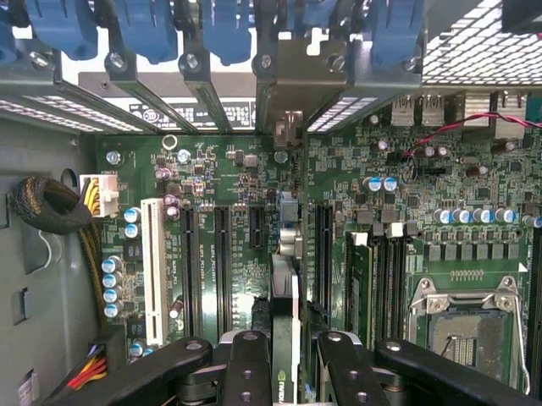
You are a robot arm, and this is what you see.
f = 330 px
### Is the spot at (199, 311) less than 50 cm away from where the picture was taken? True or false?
True.

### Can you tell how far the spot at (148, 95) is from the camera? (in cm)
Looks like 10.8 cm.

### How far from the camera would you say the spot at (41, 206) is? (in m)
It's 0.138 m away.

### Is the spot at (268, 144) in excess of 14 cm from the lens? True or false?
True.

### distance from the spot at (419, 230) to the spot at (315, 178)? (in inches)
2.9 in

